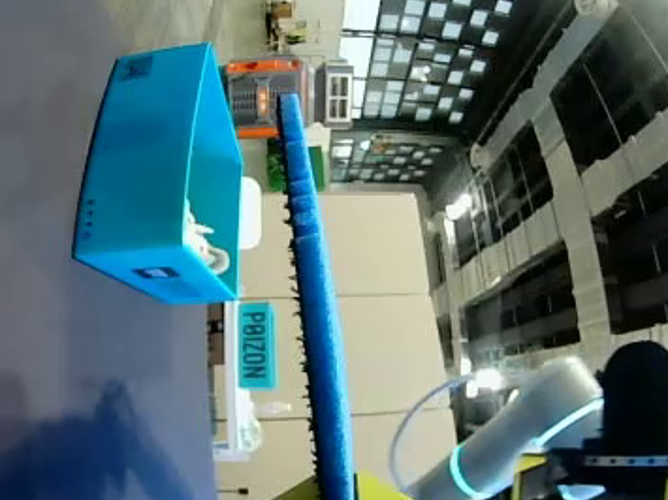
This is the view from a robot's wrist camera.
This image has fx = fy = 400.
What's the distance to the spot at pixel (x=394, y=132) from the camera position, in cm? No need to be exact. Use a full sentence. The camera sees the spot at pixel (x=394, y=132) at a depth of 855 centimeters.
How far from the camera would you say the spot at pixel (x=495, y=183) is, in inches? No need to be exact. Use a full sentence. Measured from the camera, the spot at pixel (x=495, y=183) is 295 inches away.
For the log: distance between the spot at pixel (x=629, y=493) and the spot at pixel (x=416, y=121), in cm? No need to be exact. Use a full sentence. A straight line from the spot at pixel (x=629, y=493) to the spot at pixel (x=416, y=121) would be 918 centimeters long.
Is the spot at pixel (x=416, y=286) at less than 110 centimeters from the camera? No
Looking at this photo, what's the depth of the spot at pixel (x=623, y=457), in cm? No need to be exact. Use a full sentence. The z-distance from the camera to the spot at pixel (x=623, y=457) is 19 centimeters.
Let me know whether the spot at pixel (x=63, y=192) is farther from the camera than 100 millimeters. Yes
